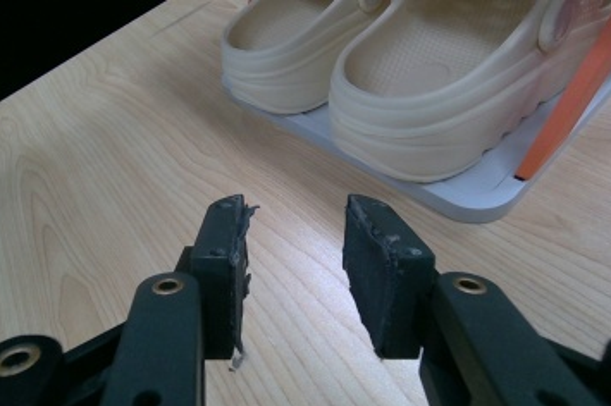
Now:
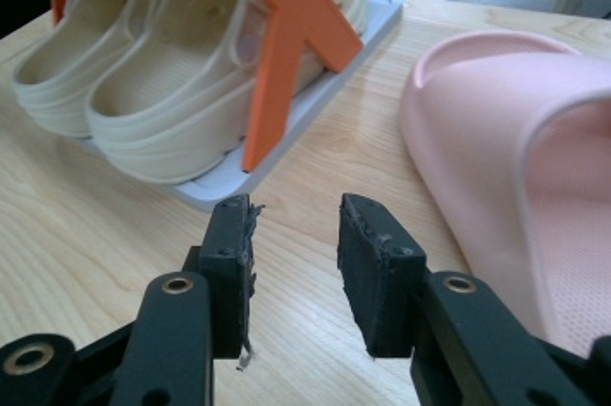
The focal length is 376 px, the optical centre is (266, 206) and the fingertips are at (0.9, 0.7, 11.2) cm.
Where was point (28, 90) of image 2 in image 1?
[244, 56]
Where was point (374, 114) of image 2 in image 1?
out of view
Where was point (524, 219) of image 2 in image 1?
out of view
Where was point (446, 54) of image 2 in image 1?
out of view
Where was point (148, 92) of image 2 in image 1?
[390, 69]
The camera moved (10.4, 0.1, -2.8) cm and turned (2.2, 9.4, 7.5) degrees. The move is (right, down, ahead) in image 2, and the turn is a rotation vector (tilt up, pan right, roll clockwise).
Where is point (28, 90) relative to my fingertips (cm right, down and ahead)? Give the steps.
Same point in image 1: (244, 56)
Lens distortion: small
Corrected for the turn = (244, 56) rotated by (-2.2, -9.4, -7.5) degrees = (163, 77)
Shift in x = 163 - 28 = 135 px
Pixels from centre = 163 - 266 = -103 px
Depth = (focal length * move right - pixels from centre * move ahead) / shift = (376 * 10.4 - (-103) * (-2.8)) / 135 = (3910.4 - 288.4) / 135 = 3622 / 135 = 26.8 cm
Right of the camera ≈ -17.1 cm
Down from the camera ≈ -8.4 cm
From the fingertips = (right, down, depth) - fingertips = (-17.1, -8.4, 26.8) - (0.9, 0.7, 11.2) = (-18.0, -9.1, 15.6) cm
If I closed now, would that point be between the fingertips? no
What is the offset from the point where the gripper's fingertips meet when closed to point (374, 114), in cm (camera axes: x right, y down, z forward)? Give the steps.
Same point in image 1: out of view, so can't triangulate
Estimated depth ≈ 25.7 cm
Right of the camera = (x - centre x) * depth / focal length = (374 - 266) * 25.7 / 376 = 7.4 cm
Down from the camera = (y - centre y) * depth / focal length = (114 - 206) * 25.7 / 376 = -6.3 cm
From the fingertips = (right, down, depth) - fingertips = (7.4, -6.3, 25.7) - (0.9, 0.7, 11.2) = (6.5, -7.0, 14.5) cm
If I closed now, would that point be between the fingertips? no
